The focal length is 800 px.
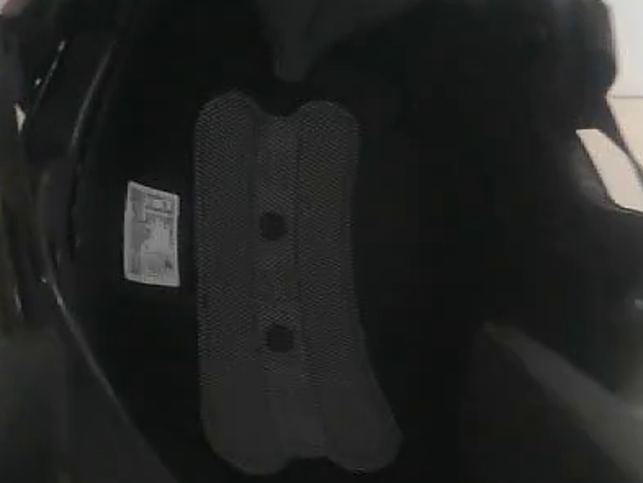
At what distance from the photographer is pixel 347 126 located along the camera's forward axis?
1.131 ft

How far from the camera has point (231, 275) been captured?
32.5 cm

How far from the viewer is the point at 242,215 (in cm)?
33.0

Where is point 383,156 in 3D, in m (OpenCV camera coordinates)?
(0.027, -0.037, 0.347)

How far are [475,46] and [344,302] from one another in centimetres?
11.5

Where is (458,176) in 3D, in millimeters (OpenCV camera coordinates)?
(58, -28, 342)

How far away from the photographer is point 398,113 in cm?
34.5

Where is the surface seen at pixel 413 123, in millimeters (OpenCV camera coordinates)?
(39, -50, 345)

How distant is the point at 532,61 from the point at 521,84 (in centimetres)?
1.0

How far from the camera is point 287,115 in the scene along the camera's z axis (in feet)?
1.11

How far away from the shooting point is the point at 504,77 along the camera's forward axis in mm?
319

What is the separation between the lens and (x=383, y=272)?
1.120 ft

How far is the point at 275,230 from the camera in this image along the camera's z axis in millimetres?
334

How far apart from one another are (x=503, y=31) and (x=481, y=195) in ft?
0.22

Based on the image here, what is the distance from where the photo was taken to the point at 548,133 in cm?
31.4
